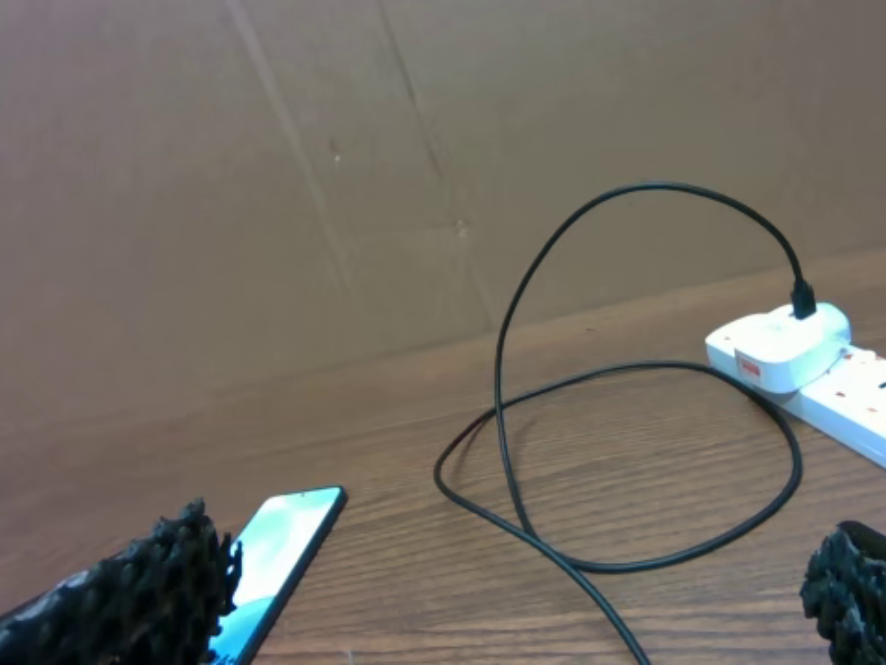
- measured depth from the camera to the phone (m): 0.424
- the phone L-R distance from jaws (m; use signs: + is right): -0.184
